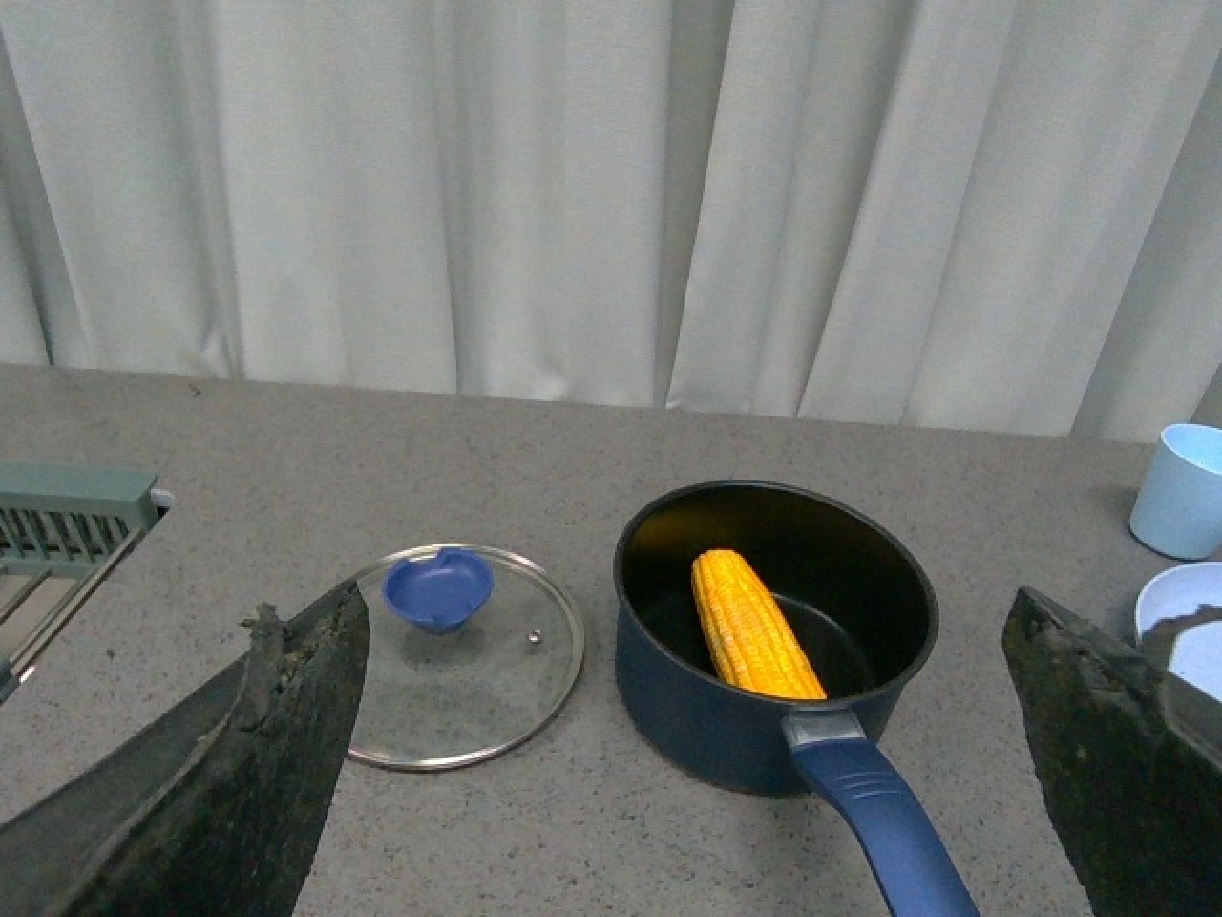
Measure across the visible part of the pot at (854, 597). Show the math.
Physical size ≈ 13.7 cm
Edges: (636, 725), (899, 690)
Size in the image = √((899 − 636)² + (725 − 690)²) = 265 px
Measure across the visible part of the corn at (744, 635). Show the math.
Physical size ≈ 4.4 cm
Edges: (713, 654), (781, 615)
Size in the image = √((781 − 713)² + (654 − 615)²) = 78 px
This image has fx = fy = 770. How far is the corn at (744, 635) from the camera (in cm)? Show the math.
Depth = focal length × physical size / size in the image = 770 × 4.4 / 78 = 43.4 cm
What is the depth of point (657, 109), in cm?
57.2
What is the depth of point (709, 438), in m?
0.681
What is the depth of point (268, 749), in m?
0.074
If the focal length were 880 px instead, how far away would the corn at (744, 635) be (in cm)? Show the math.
Depth = focal length × physical size / size in the image = 880 × 4.4 / 78 = 49.6 cm
